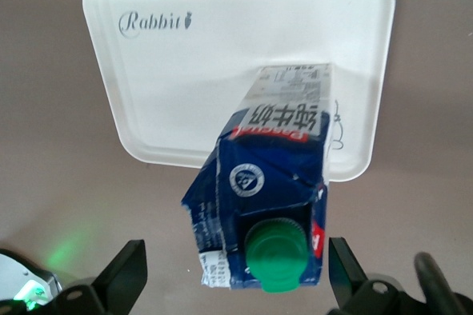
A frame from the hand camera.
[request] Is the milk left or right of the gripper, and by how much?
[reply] Probably 1.5 cm to the right.
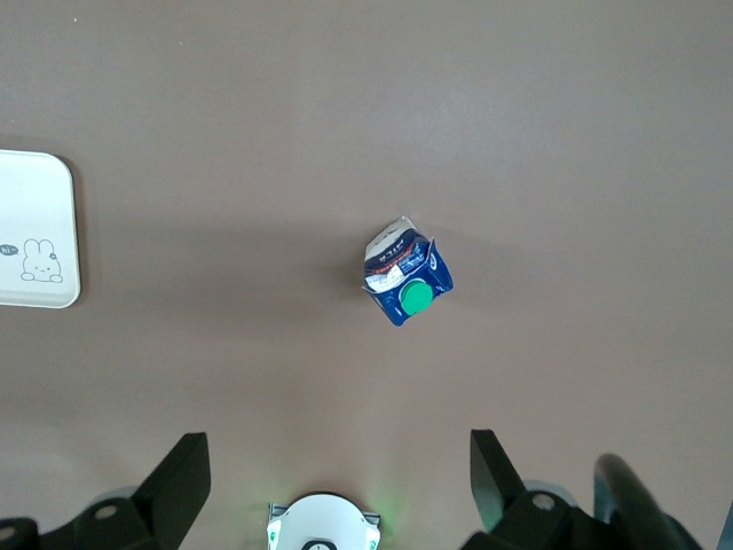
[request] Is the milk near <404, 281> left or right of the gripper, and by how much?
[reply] Probably 4.8 cm to the right.
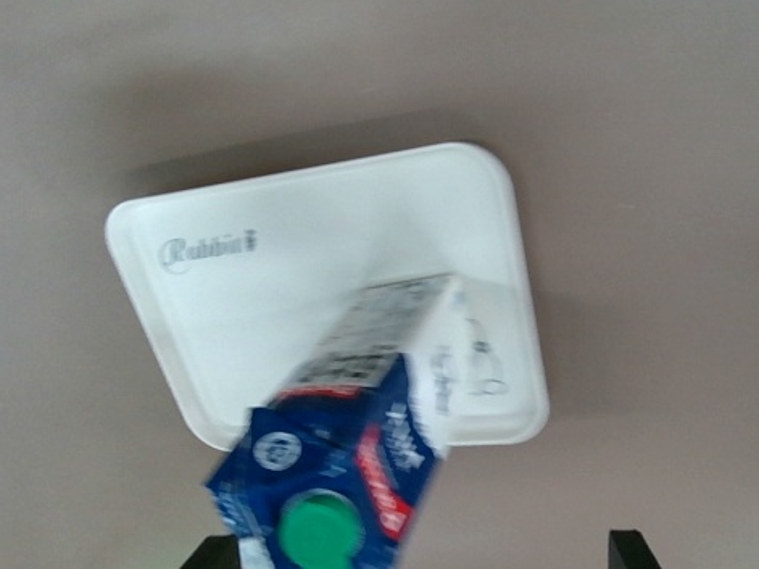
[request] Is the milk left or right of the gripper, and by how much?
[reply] Probably 4.2 cm to the left.
